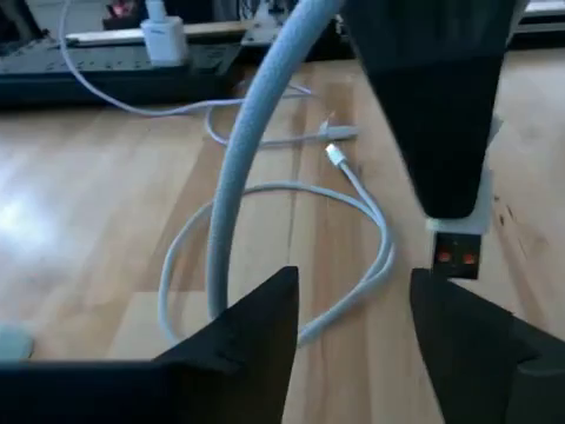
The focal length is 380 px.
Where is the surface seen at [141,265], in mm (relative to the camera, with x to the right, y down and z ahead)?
(-85, 33, 243)

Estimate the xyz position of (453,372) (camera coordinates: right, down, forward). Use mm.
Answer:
(35, 33, 75)

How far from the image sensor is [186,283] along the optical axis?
0.227 m

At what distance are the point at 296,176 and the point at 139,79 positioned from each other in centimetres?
20.7

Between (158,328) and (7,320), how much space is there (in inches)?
3.51

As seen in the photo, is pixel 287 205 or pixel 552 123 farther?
pixel 552 123

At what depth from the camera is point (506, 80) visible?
0.360 m

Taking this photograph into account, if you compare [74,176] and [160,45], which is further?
[160,45]

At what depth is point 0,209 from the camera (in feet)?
1.017

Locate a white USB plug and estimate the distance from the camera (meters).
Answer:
(458,250), 0.091 meters

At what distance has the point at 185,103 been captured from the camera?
0.404 meters

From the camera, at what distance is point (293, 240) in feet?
0.788

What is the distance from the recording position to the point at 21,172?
1.136 feet

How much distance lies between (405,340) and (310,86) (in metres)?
0.298

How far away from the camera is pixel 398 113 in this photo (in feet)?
0.272

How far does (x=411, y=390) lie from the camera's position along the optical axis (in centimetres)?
16.2

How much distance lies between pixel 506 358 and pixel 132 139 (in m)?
0.363

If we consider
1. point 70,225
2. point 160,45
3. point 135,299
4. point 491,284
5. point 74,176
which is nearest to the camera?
point 491,284
